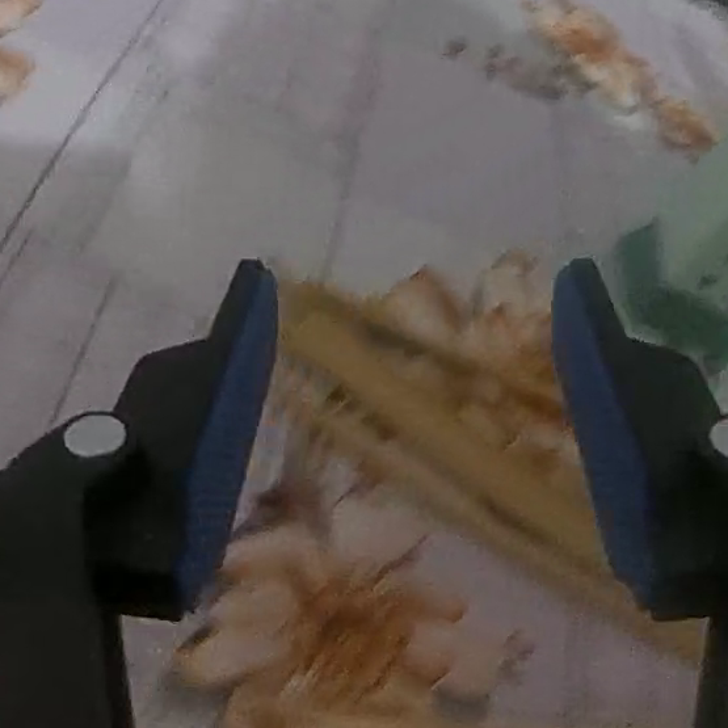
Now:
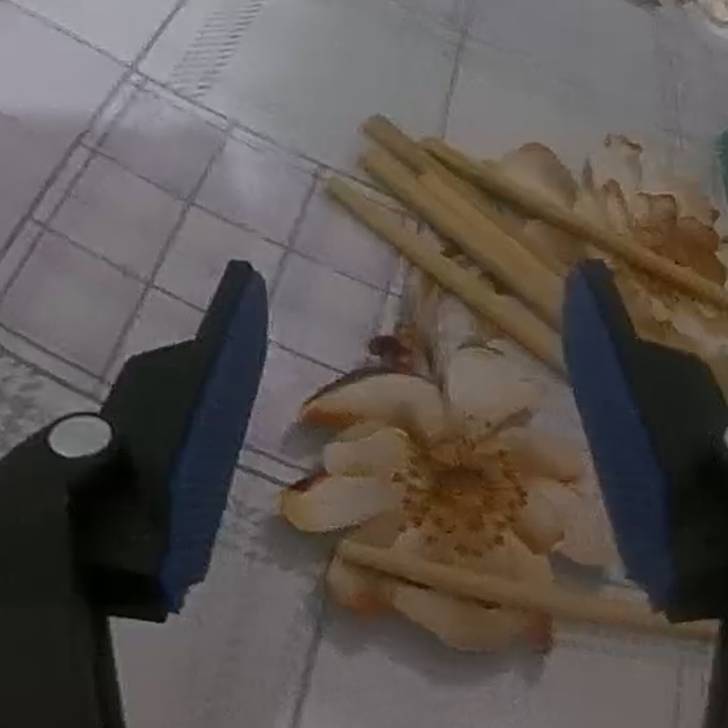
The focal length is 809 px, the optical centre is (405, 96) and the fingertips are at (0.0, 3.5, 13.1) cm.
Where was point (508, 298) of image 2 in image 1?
[392, 442]
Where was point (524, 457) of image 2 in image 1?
[406, 600]
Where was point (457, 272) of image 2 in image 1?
[341, 418]
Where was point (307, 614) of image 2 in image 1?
out of view
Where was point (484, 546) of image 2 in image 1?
[369, 687]
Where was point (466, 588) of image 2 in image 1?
[354, 726]
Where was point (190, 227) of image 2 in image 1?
[80, 384]
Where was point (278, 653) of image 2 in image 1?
out of view
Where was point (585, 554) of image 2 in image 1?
[470, 685]
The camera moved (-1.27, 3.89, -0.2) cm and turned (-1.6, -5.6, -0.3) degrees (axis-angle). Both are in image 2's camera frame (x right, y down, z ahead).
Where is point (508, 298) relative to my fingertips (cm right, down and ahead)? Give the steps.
Same point in image 1: (392, 442)
Lens distortion: too large to triangulate
Depth by eye: about 23.5 cm
Right of the camera: about 3.1 cm
Down from the camera: about 6.0 cm
From the fingertips = (right, down, depth) - fingertips = (3.1, 6.0, 23.5) - (0.0, 3.5, 13.1) = (3.1, 2.5, 10.4) cm
Between the fingers? no
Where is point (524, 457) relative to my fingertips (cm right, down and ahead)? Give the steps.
Same point in image 1: (406, 600)
Lens distortion: too large to triangulate
Depth by eye: about 19.8 cm
Right of the camera: about 3.2 cm
Down from the camera: about 9.6 cm
From the fingertips = (right, down, depth) - fingertips = (3.2, 9.6, 19.8) - (0.0, 3.5, 13.1) = (3.2, 6.1, 6.7) cm
Between the fingers? no
